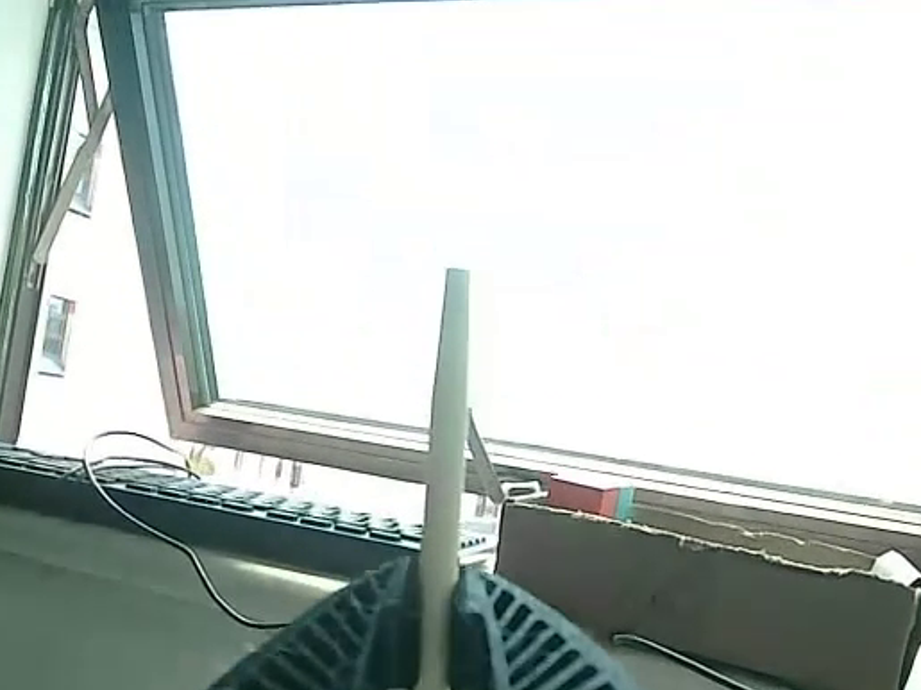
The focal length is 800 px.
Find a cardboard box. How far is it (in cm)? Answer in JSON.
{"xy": [698, 589], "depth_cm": 34.0}
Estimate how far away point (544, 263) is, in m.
0.706
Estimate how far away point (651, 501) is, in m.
0.707
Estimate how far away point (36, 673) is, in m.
0.483
